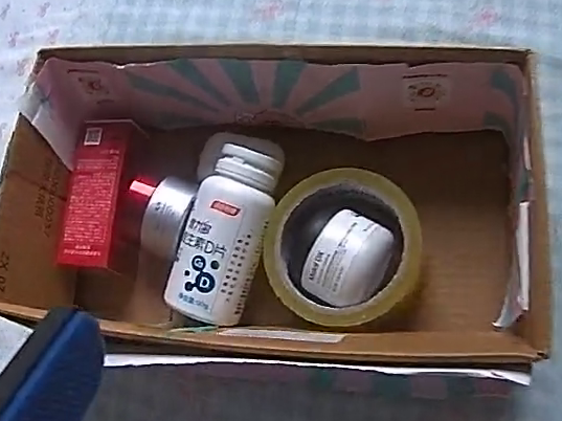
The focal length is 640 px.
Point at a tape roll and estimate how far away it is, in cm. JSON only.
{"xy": [284, 251], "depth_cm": 37.6}
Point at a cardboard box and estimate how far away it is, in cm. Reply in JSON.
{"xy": [473, 345], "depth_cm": 30.4}
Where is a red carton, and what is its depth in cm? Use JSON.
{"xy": [96, 198], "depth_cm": 39.7}
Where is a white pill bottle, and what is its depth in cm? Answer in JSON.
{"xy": [222, 229], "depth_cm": 36.5}
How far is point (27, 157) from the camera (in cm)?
37.2
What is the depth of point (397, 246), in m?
0.375
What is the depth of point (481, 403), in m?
0.362
